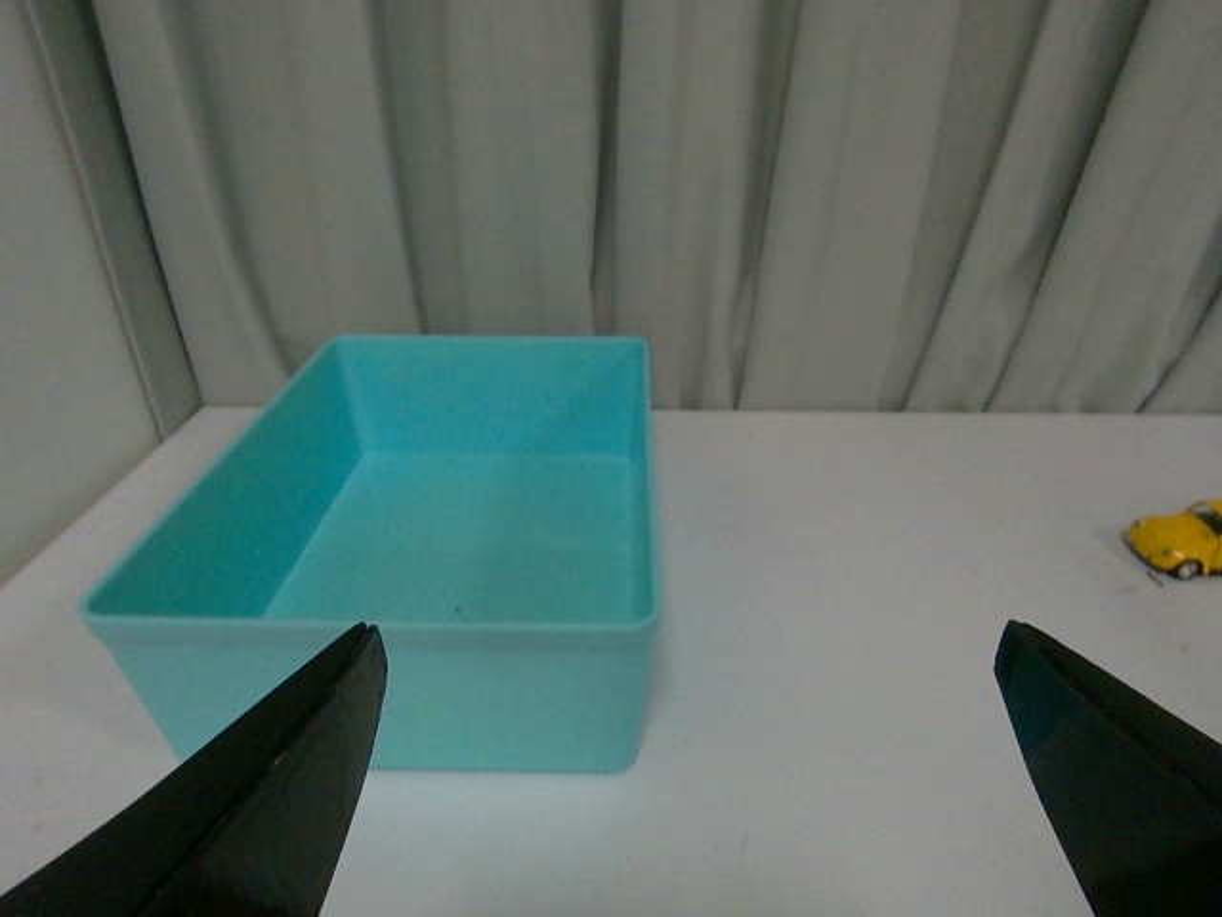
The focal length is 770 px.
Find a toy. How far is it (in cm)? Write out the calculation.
Position in the image: (1184, 539)
Edge pixels: (1171, 512), (1178, 577)
Size in pixels = sqrt((1178 - 1171)^2 + (577 - 512)^2) = 65 px
True size ≈ 4.5 cm
Distance from the camera = focal length * true size / size in pixels = 770 * 4.5 / 65 = 53.3 cm
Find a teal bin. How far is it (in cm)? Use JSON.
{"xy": [411, 547], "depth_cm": 52.3}
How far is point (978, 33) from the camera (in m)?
0.514
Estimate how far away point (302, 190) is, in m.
0.571
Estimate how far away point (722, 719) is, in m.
0.408
